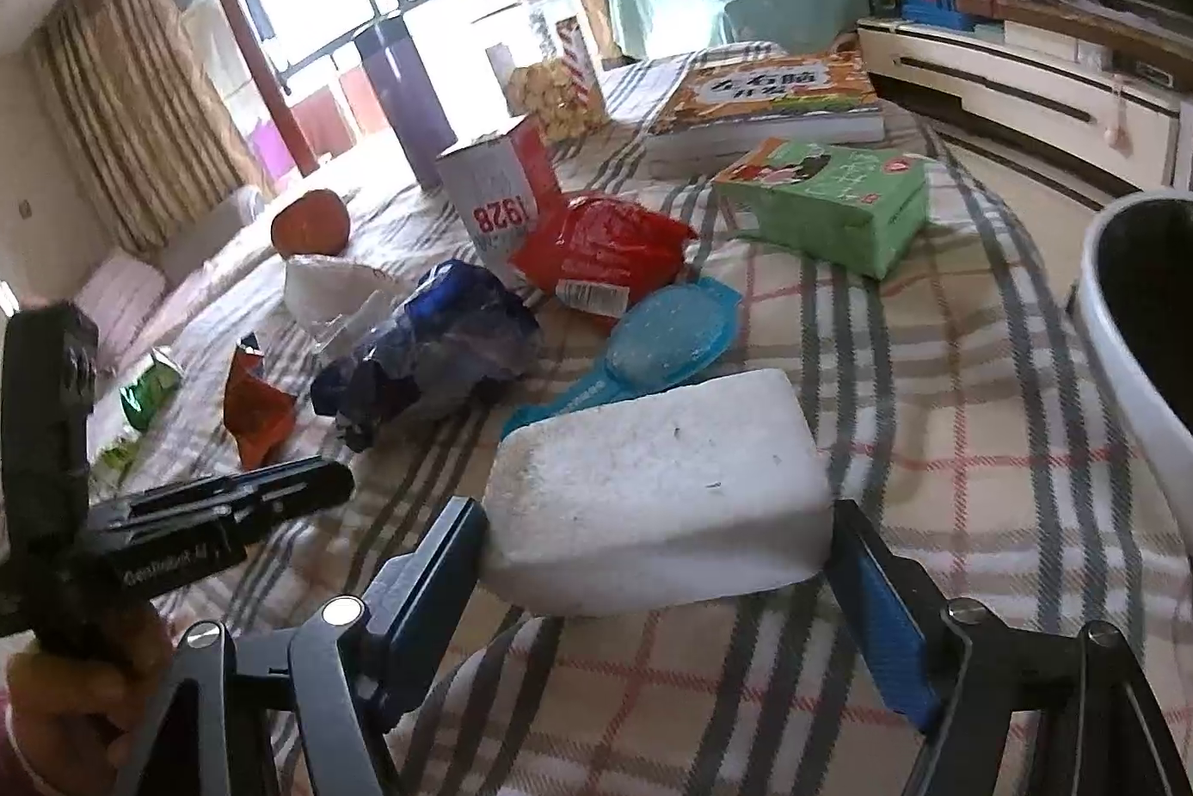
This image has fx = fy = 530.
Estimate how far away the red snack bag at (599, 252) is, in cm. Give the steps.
Actual size ≈ 5.1 cm
Endpoints: (572, 307), (626, 200)
Size in pixels = √((626 - 572)² + (307 - 200)²) = 120 px
Distance = focal length × actual size / size in pixels = 530 × 5.1 / 120 = 22.5 cm
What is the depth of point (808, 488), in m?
0.10
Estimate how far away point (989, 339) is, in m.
0.15
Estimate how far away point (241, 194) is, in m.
1.77
